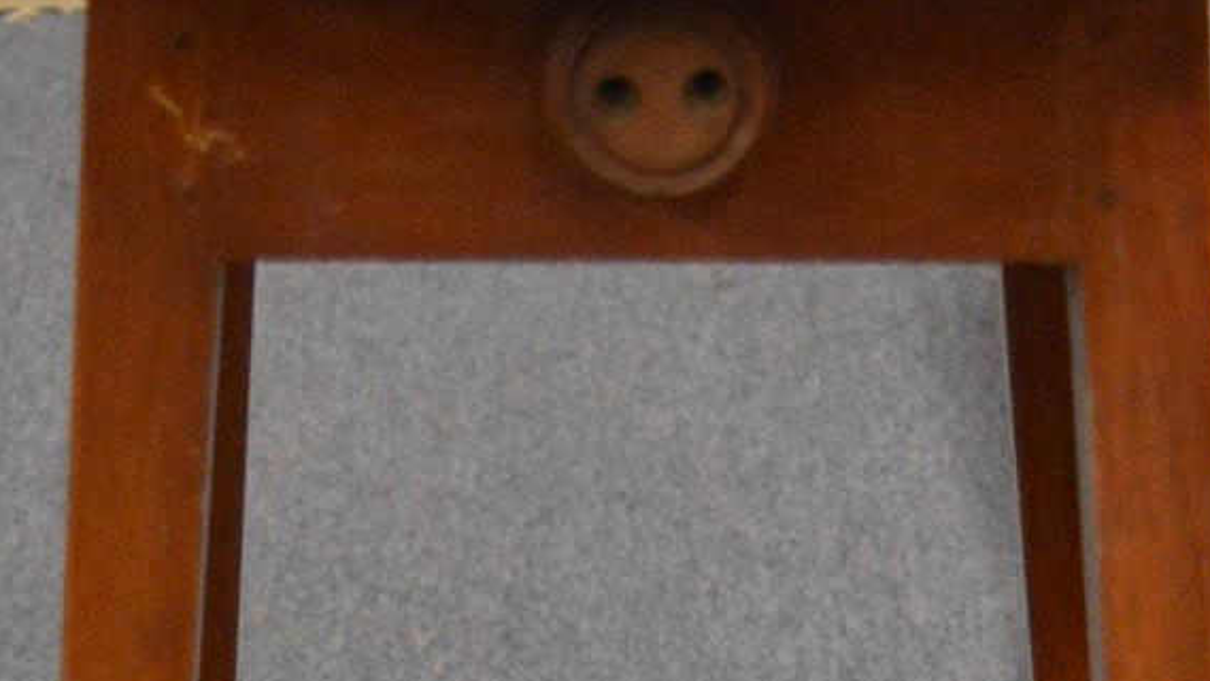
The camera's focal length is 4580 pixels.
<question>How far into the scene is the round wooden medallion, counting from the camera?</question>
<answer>about 1.00 m</answer>
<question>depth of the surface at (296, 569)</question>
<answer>about 2.28 m</answer>
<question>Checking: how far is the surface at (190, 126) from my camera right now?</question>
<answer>about 1.01 m</answer>
